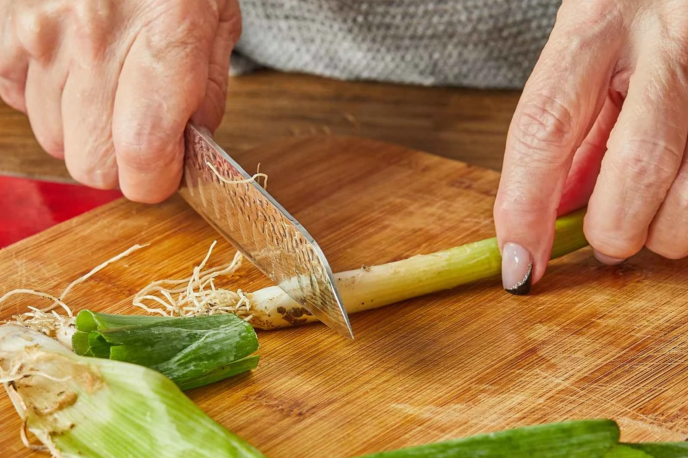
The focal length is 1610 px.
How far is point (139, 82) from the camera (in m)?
0.56
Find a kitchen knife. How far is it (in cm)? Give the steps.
Pixel: (259, 227)
Opposite edges: (184, 131), (351, 335)
Apparent span = sqrt((351 - 184)^2 + (335 - 131)^2) = 264 px
Actual span: about 8.8 cm
Distance = focal length * actual span / apparent span = 1610 * 8.8 / 264 = 53.7 cm
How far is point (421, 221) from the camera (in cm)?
59.2
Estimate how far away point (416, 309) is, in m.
0.54
